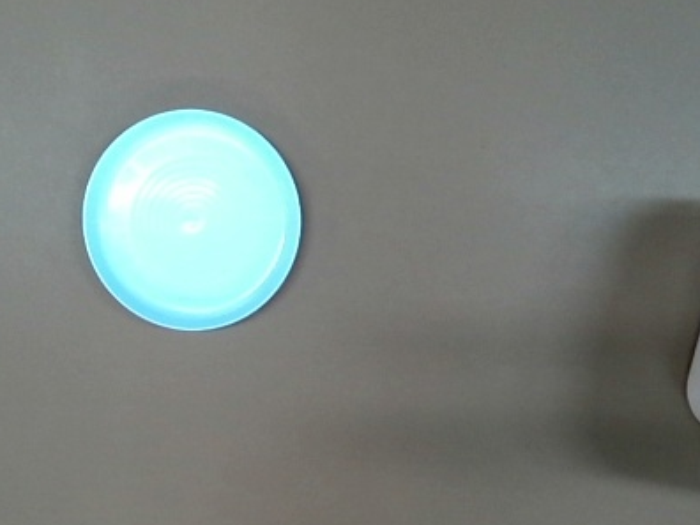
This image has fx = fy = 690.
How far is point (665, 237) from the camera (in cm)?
60.2
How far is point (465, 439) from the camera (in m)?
0.630
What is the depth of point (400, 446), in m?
0.631
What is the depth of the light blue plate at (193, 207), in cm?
58.3
